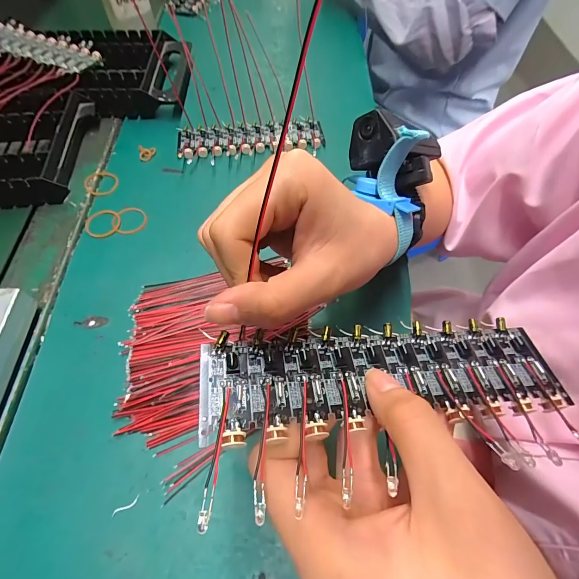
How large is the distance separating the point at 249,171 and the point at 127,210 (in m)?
0.131

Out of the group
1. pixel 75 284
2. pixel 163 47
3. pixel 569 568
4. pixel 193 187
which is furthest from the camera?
pixel 163 47

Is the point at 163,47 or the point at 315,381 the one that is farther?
the point at 163,47

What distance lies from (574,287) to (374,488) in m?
0.160

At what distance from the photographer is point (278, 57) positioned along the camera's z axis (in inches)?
18.29

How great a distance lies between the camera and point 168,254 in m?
0.306

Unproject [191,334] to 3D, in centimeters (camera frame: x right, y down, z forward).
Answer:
(-7.4, 3.4, 25.0)

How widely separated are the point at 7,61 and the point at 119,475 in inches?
18.56

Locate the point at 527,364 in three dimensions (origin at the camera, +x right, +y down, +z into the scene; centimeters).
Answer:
(11.7, 3.7, 16.3)

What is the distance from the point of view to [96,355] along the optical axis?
0.259 m

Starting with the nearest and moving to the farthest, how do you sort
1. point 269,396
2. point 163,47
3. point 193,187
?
point 269,396 → point 193,187 → point 163,47

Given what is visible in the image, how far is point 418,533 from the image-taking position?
99mm

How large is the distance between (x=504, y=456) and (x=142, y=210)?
1.101ft

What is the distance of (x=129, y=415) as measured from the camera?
231mm

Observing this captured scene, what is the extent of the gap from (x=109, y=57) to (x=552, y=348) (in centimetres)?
55.7

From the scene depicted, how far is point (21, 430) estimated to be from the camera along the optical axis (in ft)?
0.763

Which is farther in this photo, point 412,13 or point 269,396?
point 412,13

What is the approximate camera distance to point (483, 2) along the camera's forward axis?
0.431 m

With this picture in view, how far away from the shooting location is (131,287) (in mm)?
285

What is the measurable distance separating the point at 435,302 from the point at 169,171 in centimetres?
36.2

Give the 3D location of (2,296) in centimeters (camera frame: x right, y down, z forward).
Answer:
(-21.1, 0.5, 24.4)

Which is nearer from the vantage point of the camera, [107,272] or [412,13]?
[107,272]

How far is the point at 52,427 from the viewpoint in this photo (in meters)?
0.233
